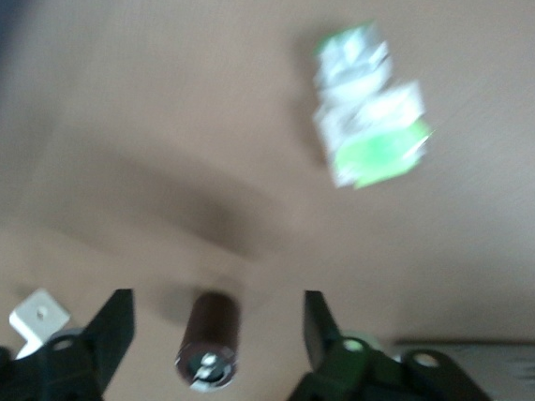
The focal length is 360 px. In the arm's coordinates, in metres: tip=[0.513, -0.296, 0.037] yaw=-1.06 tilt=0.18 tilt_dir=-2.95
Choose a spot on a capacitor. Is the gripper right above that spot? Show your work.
Capacitor: pixel (207, 354)
Spot straight below the gripper: (226, 271)
Gap right in the picture ≈ -0.007 m
Gap up in the picture ≈ -0.023 m
Picture right, in the arm's axes = (cos(yaw), sin(yaw)) = (cos(-1.06), sin(-1.06)) = (0.489, -0.872)
Picture up, in the arm's axes = (-sin(yaw), cos(yaw)) = (0.872, 0.489)
Move = gap right × picture right + gap up × picture up = -0.007 × (0.489, -0.872) + (-0.023) × (0.872, 0.489) = (-0.023, -0.005) m
New position = tip + move = (0.513, -0.296) + (-0.023, -0.005) = (0.490, -0.301) m
Distance to move = √((-0.023)² + (-0.005)²) = 0.024 m
Lined up (within 0.02 m)? 0.024 ≥ 0.02, so no
